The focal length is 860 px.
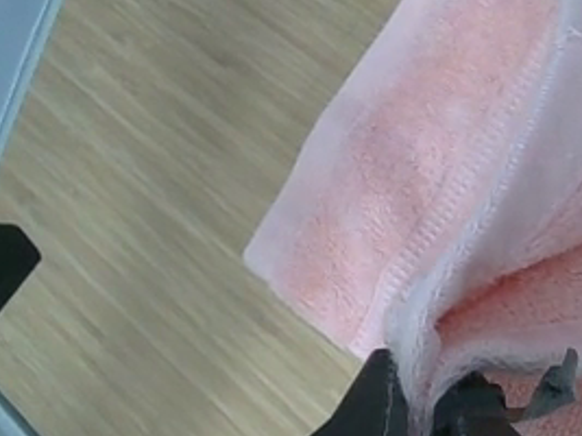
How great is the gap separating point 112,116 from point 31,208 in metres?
0.081

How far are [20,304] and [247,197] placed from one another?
0.177m

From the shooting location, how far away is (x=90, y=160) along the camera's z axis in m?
0.481

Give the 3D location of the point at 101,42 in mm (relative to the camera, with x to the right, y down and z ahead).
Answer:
(-97, -91, 476)

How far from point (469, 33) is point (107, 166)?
0.709 feet

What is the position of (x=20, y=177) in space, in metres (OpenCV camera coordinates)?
(-0.150, -0.022, 0.516)

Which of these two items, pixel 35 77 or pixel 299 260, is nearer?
pixel 299 260

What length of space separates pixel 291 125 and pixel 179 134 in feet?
0.224

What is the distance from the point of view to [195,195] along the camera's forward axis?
0.436 metres

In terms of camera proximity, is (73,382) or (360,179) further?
(73,382)

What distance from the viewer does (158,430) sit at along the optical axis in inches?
17.85

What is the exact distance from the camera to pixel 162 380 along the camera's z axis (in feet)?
1.479

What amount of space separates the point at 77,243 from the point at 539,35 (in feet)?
0.914

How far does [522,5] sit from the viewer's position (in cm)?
33.1

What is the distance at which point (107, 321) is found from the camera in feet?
1.557

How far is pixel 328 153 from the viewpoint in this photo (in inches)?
15.27

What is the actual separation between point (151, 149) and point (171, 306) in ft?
0.264

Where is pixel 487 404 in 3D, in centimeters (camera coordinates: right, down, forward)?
(2.7, 2.6, 11.3)

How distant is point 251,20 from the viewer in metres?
0.414

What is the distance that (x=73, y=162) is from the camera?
0.489 m
